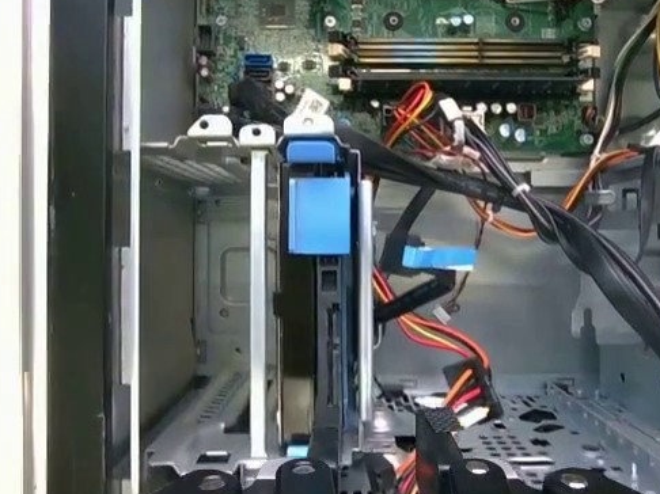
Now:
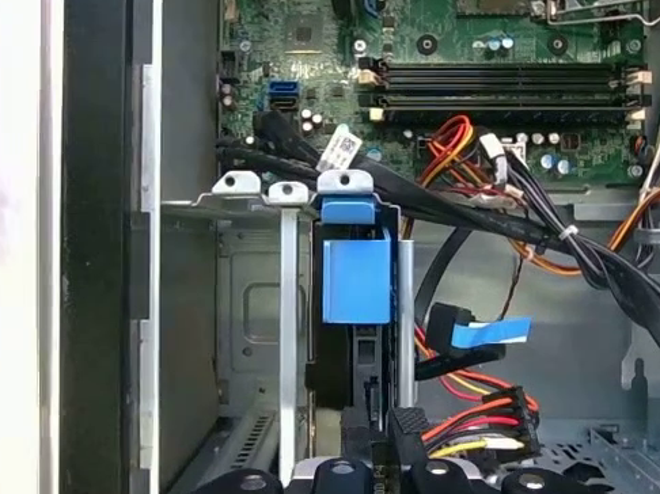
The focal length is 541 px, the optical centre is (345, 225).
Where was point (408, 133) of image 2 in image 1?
[374, 103]
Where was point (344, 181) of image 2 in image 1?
[308, 123]
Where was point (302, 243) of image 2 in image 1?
[270, 183]
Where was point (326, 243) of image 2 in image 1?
[292, 181]
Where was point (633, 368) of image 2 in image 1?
[582, 317]
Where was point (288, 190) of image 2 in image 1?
[257, 133]
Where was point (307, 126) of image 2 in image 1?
[280, 97]
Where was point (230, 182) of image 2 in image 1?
[204, 125]
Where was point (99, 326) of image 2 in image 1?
[84, 251]
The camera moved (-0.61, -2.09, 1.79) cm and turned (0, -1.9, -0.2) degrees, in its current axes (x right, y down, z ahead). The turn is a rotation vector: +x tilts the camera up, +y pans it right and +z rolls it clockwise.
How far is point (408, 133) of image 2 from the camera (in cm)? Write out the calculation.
In image 1: (374, 103)
Lens distortion: small
With the camera's turn undone = (374, 103) rotated by (0, 1.9, 0.2) degrees = (392, 103)
Disparity in y = 103 - 133 = -30 px
Pixels from centre = 103 - 225 = -122 px
Depth = (focal length · move down - pixels from centre · move ahead) / disparity = (541 · (-2.09) - (-122) · 1.79) / (-30) = (-1130.69 - (-218.38)) / (-30) = -912.31 / (-30) = 30.4 cm
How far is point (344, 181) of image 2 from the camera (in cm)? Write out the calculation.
In image 1: (308, 123)
Lens distortion: small
With the camera's turn undone = (308, 123) rotated by (0, 1.9, 0.2) degrees = (326, 123)
Disparity in y = 123 - 181 = -58 px
Pixels from centre = 123 - 225 = -102 px
Depth = (focal length · move down - pixels from centre · move ahead) / disparity = (541 · (-2.09) - (-102) · 1.79) / (-58) = (-1130.69 - (-182.58)) / (-58) = -948.11 / (-58) = 16.3 cm
